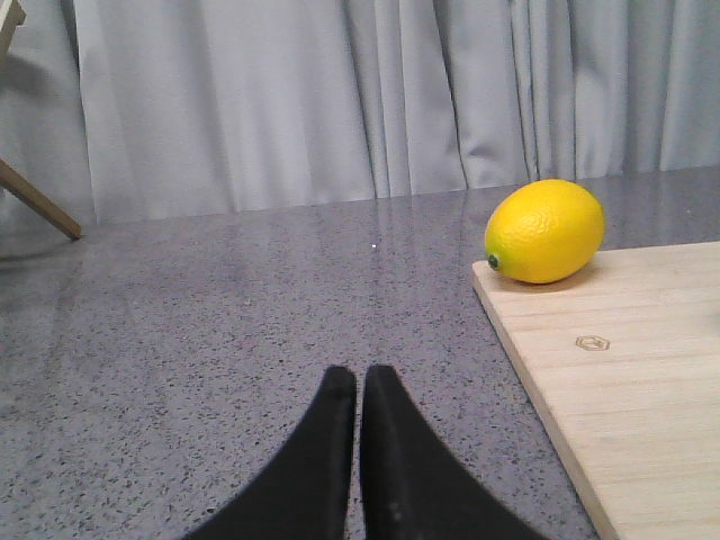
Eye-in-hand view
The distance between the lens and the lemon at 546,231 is 35.0 centimeters.
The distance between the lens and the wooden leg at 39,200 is 61.1 centimeters.
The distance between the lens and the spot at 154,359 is 37.3 centimeters.
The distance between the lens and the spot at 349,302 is 43.0 centimeters.
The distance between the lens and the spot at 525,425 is 27.0 centimeters.
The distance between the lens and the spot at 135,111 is 68.8 centimeters.
